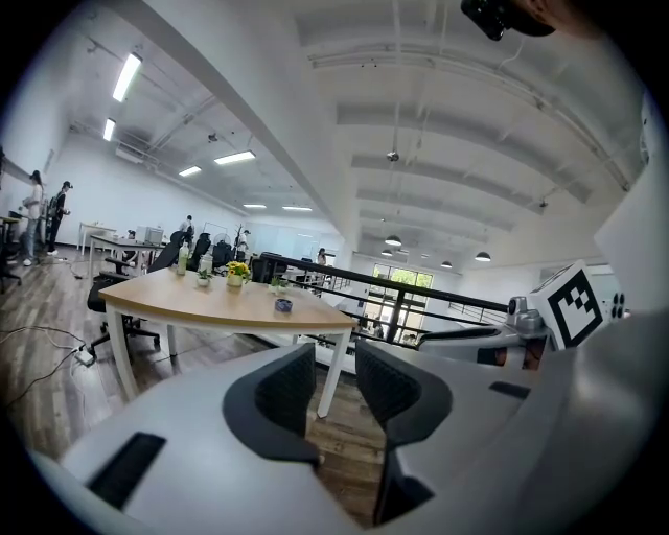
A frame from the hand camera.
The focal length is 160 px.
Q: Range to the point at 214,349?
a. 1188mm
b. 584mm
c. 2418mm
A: a
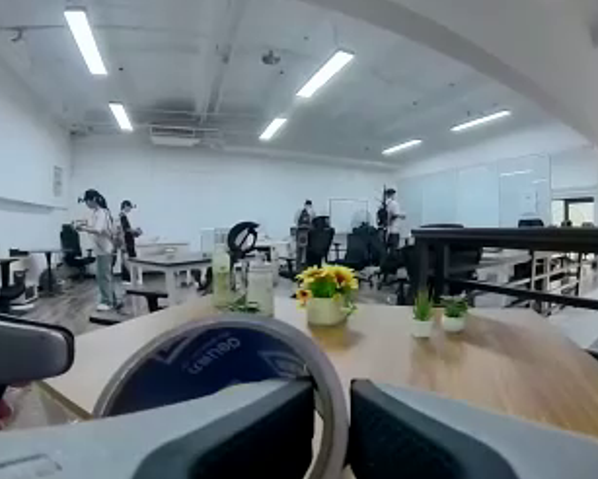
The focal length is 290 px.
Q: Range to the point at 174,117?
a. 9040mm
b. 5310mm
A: b
